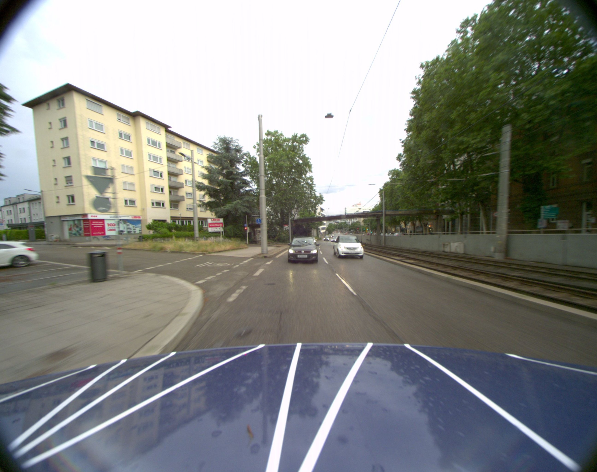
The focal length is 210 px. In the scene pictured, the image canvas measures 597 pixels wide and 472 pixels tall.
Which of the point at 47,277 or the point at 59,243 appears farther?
the point at 59,243

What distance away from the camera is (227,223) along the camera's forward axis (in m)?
37.2

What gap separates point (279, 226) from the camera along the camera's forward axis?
41.1 m

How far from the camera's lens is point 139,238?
31.6 m

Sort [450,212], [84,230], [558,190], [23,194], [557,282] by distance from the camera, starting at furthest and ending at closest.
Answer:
[23,194] → [450,212] → [84,230] → [558,190] → [557,282]

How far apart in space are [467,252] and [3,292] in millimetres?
24589

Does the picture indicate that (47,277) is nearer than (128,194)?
Yes

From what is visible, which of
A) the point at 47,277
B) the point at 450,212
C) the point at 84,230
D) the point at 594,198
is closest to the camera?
the point at 47,277

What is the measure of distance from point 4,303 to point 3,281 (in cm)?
549

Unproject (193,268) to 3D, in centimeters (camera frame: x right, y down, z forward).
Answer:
(-544, 156, 1074)

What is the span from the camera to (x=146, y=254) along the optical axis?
17.0 metres

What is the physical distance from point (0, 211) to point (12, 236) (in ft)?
169

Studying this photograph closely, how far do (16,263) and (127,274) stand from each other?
24.6 ft

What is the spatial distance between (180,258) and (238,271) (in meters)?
7.04

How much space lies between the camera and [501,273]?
29.4 ft

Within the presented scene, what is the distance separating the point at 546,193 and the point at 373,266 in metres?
20.8

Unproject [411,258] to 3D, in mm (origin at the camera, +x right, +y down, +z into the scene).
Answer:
(8627, 1515, 16187)

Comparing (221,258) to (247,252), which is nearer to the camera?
(221,258)

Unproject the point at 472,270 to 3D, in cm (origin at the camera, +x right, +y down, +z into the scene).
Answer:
(833, 154, 1012)

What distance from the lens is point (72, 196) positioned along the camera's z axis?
31200 mm

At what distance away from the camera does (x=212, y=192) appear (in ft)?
126

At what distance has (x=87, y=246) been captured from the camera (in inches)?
959

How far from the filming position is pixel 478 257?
589 inches
